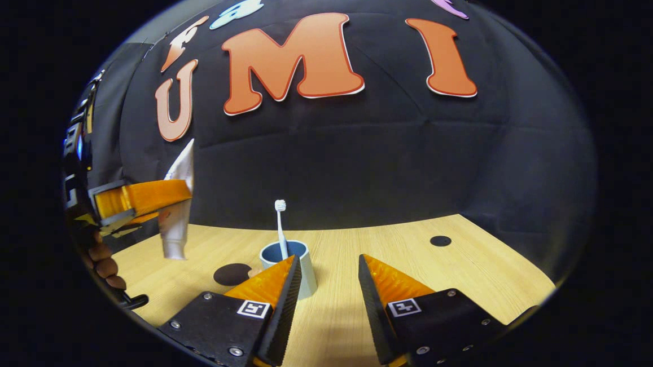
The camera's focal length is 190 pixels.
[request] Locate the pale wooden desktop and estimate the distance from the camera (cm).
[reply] (358, 310), 20.4 centimetres
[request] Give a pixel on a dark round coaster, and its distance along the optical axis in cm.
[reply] (233, 273), 31.3 centimetres
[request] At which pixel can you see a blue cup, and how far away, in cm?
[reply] (306, 276), 24.0 centimetres
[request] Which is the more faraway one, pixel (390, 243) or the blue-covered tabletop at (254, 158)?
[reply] I don't see the blue-covered tabletop anywhere in the frame.
